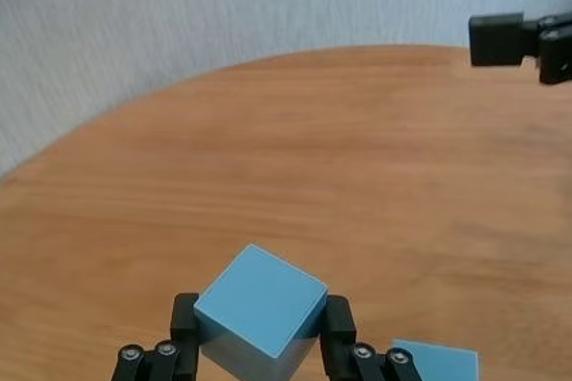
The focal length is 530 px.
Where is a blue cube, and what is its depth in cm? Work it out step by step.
Pixel: (258, 312)
Edge pixels: (224, 368), (292, 266)
Size in the image = √((292 − 224)² + (368 − 266)²) = 123 px
Physical size ≈ 4.0 cm
Depth = focal length × physical size ÷ size in the image = 530 × 4.0 ÷ 123 = 17.2 cm
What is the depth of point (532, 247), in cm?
28.6
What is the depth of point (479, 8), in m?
0.939
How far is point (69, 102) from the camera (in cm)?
46.1
